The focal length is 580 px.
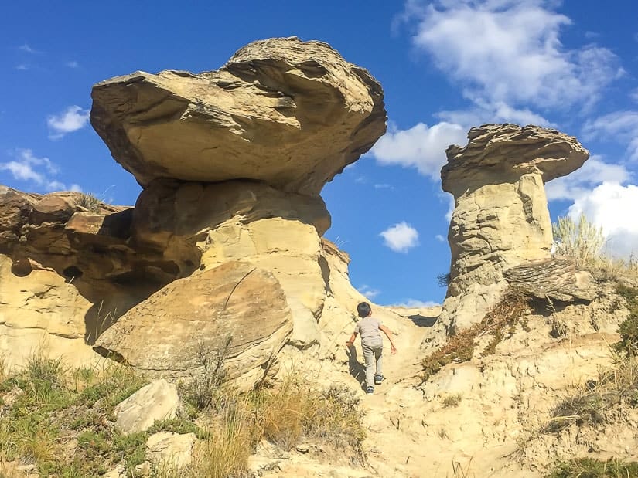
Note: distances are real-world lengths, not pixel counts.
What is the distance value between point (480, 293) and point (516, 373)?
10.1ft

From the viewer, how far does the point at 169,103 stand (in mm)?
8453

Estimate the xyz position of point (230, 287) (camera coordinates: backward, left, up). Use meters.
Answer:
(-7.47, 1.15, -0.63)

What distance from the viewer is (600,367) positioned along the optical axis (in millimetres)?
7949

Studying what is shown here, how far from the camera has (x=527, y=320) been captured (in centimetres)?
997

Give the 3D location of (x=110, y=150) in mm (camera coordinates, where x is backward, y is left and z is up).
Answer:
(-10312, 3697, 1580)

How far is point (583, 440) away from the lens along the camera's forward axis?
237 inches

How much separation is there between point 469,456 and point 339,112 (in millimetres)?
5379

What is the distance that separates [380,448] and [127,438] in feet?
11.0

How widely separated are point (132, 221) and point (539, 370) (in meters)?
7.30

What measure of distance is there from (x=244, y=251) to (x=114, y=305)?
298 centimetres

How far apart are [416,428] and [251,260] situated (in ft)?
11.9

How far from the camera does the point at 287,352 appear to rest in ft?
25.8

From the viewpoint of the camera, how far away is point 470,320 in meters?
11.0

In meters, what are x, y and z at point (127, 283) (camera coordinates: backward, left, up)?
(-11.09, 3.67, -0.84)

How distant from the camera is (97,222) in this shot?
10.6 metres

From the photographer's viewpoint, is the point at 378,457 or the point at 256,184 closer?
the point at 378,457

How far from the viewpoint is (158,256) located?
10.7 m

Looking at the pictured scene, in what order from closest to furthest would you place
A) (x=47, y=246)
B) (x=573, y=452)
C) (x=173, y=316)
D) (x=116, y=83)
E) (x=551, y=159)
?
1. (x=573, y=452)
2. (x=173, y=316)
3. (x=116, y=83)
4. (x=47, y=246)
5. (x=551, y=159)

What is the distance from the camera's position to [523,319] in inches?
395

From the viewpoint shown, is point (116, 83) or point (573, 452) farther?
point (116, 83)

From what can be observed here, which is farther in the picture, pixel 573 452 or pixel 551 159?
pixel 551 159

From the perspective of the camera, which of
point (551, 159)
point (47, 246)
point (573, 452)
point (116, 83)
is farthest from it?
point (551, 159)
